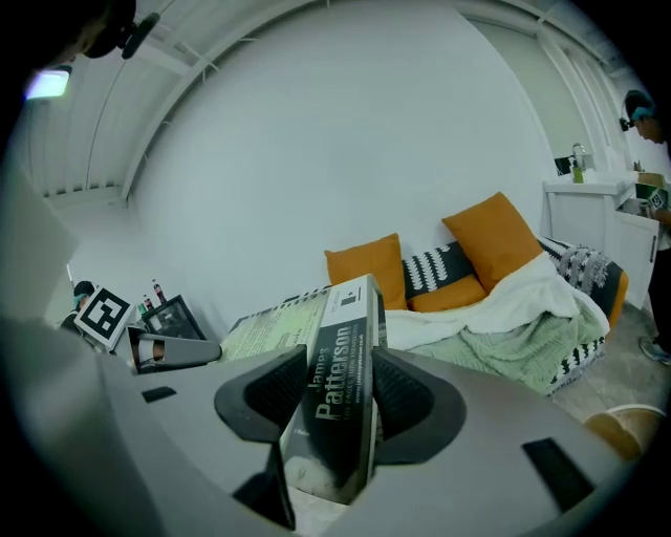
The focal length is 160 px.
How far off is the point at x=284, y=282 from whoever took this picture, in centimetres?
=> 98.5 cm
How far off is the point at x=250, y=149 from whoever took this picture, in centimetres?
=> 76.0 cm
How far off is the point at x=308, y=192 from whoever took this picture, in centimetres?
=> 79.5 cm
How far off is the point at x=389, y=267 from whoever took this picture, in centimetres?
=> 66.5 cm
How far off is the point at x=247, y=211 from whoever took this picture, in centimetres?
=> 88.8 cm
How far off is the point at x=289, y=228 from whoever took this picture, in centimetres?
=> 87.2 cm
